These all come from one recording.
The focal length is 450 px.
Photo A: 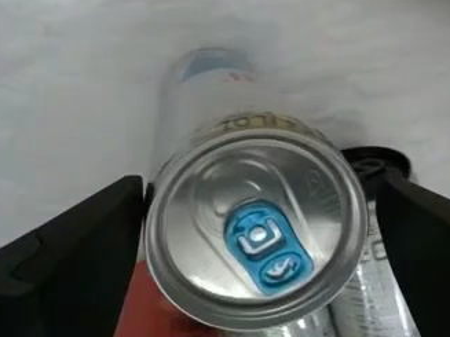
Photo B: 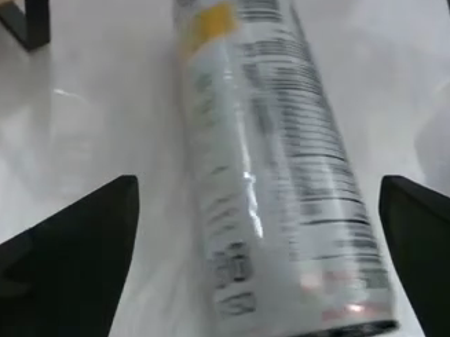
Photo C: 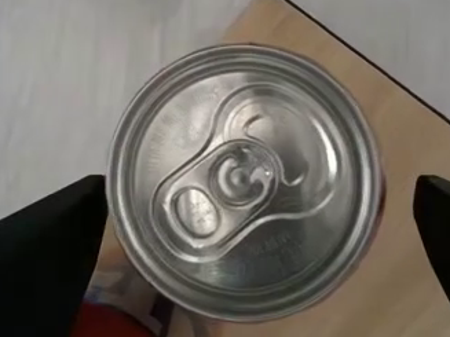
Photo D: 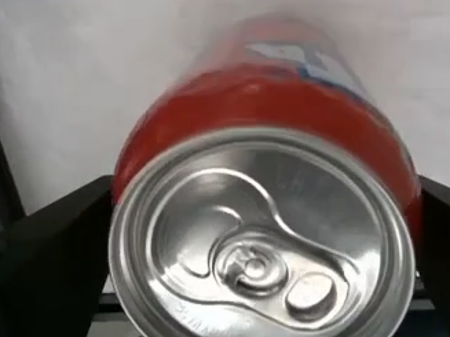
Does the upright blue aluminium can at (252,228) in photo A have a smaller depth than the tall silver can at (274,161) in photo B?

yes

